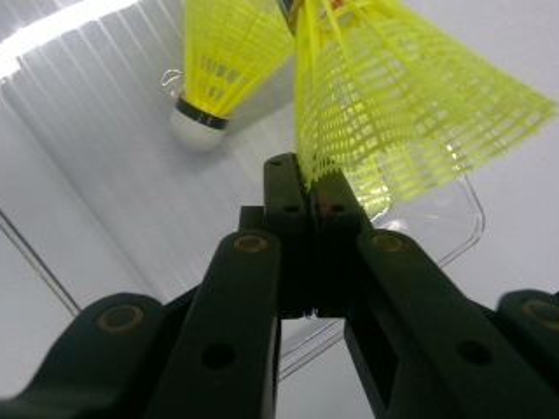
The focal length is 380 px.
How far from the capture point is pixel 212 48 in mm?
168

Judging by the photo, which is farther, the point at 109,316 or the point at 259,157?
the point at 259,157

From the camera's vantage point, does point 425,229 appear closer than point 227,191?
No

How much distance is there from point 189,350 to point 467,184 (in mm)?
237

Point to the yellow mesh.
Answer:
(395, 105)

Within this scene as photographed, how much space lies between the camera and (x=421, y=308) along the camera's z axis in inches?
2.43

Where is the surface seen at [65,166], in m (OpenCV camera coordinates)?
(-0.110, -0.022, 0.193)

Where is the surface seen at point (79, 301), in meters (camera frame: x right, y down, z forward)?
(-0.109, 0.050, 0.205)

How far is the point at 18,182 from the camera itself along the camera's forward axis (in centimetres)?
19.0

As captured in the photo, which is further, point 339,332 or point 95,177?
point 339,332

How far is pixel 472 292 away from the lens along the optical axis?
25.9cm

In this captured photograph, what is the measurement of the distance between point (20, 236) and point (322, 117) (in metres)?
0.178

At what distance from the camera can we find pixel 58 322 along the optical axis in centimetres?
20.4

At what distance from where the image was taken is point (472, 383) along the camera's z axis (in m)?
0.049

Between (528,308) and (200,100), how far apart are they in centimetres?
14.9

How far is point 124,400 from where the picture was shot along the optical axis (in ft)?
0.161

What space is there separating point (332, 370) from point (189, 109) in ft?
0.599

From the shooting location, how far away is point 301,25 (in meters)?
0.100
